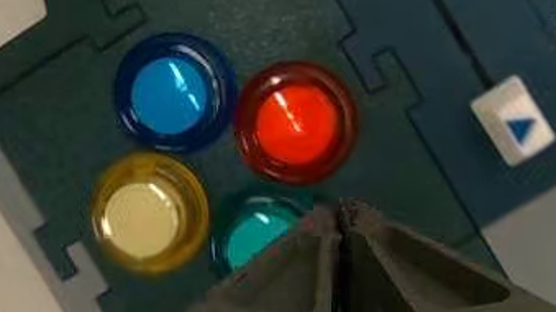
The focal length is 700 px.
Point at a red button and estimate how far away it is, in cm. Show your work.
Location: (294, 123)
Opposite edges: (296, 61), (296, 184)
Size in the image = 184 − 61 = 123 px
Real size ≈ 3.2 cm
Depth = focal length × real size / size in the image = 700 × 3.2 / 123 = 18.2 cm
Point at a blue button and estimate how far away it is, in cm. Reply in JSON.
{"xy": [173, 89], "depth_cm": 17.8}
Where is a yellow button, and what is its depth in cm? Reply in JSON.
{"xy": [151, 212], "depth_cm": 18.1}
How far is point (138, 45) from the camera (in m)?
0.183
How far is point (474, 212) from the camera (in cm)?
18.4
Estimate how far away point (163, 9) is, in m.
0.185
